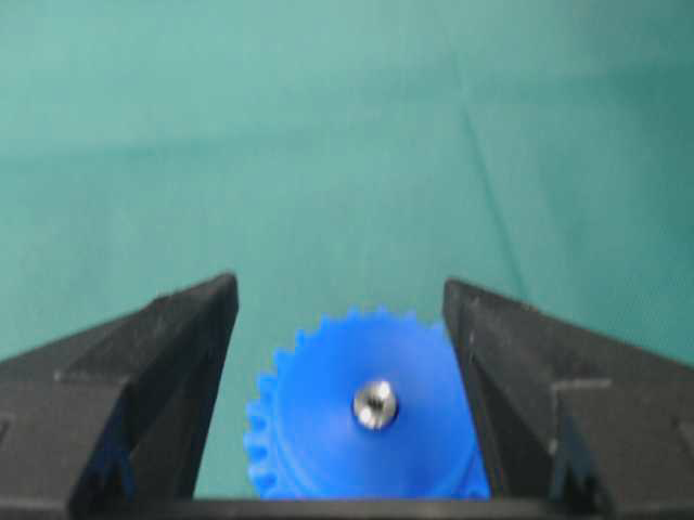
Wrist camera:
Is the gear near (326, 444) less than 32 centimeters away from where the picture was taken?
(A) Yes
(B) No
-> A
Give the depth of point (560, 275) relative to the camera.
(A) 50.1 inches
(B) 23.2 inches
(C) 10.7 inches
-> C
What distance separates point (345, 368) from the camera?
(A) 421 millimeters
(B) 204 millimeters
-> B
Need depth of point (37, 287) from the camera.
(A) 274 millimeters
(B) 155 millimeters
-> A
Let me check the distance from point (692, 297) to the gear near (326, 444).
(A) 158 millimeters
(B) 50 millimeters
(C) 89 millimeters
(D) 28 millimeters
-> A
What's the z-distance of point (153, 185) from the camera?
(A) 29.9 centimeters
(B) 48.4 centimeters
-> A
